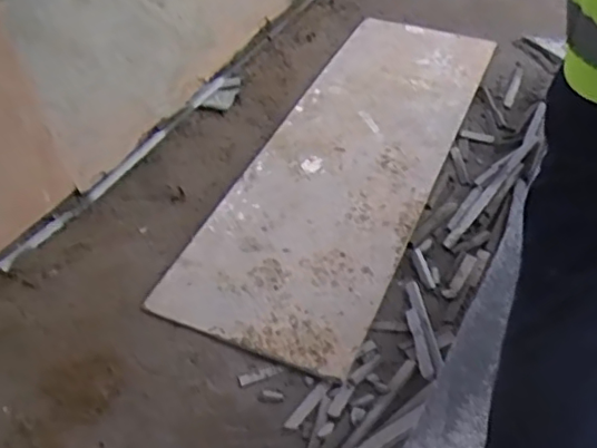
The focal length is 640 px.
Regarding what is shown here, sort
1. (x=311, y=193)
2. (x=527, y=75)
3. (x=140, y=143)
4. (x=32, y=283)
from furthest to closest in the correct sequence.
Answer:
(x=527, y=75)
(x=140, y=143)
(x=311, y=193)
(x=32, y=283)

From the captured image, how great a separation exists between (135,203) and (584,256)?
3.245 ft

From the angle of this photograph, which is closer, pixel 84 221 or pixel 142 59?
pixel 84 221

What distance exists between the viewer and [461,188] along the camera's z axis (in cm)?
120.5

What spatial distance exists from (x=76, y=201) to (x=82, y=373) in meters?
0.369

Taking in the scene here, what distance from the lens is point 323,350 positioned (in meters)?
0.932

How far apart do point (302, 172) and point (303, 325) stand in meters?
0.361

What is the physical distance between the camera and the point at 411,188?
119.0 cm

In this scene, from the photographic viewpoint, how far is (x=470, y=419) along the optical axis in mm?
653

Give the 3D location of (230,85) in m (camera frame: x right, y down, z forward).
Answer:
(-0.152, -0.307, 1.419)

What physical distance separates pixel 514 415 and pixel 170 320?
715mm

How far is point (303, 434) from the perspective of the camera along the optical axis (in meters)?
0.859

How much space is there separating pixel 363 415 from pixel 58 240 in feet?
1.951

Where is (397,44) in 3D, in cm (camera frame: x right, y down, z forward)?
(24.4, -44.5, 158.8)

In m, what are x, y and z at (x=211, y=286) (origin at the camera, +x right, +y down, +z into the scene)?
(-0.140, 0.101, 1.028)

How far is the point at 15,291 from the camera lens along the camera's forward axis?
1.024m

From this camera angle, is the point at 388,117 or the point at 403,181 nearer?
the point at 403,181

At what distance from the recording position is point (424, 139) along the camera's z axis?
1289 millimetres

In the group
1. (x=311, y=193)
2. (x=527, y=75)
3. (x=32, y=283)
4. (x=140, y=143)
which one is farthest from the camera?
(x=527, y=75)

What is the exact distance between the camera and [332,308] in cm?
99.1

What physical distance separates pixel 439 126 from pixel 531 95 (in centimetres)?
26.6

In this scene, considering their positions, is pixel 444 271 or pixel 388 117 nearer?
pixel 444 271

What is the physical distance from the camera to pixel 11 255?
1.064 metres
